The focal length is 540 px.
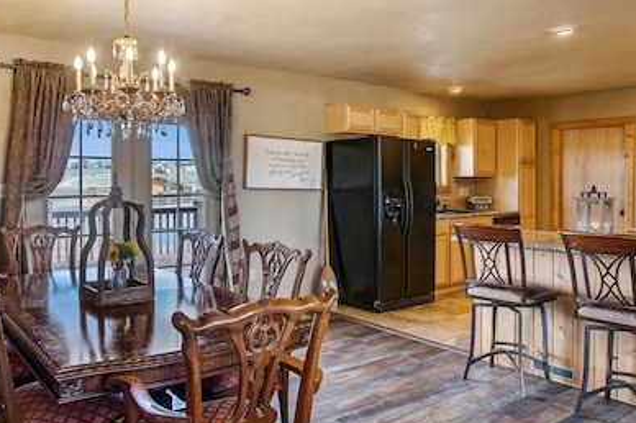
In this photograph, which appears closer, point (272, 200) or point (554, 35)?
point (554, 35)

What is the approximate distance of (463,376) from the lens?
394cm

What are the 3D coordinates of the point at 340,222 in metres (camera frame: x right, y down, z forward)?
(0.21, 0.10, 5.91)

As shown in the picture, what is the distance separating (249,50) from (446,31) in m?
1.55

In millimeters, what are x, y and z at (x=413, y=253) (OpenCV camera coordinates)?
(980, 422, 5959)

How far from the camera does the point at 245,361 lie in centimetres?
159

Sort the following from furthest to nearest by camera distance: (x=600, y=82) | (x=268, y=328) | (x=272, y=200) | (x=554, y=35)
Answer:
(x=600, y=82) > (x=272, y=200) > (x=554, y=35) > (x=268, y=328)

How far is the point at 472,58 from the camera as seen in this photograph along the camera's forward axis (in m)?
4.96

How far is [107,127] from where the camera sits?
420 centimetres

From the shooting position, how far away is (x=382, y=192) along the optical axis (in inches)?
219

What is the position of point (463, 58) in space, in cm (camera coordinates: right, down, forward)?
(128, -138, 495)

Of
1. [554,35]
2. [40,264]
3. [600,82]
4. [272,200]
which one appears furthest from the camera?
[600,82]

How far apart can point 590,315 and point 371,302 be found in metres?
2.62

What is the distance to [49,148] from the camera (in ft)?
12.4

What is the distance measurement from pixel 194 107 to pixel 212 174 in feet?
2.03

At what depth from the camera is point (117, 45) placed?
2576 mm

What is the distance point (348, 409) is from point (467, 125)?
4898 mm

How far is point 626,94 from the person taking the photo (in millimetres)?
6842

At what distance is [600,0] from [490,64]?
190cm

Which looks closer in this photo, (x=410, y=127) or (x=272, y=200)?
(x=272, y=200)

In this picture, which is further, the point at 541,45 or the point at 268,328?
the point at 541,45

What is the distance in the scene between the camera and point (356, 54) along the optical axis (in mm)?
4716

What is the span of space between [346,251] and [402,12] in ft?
9.64
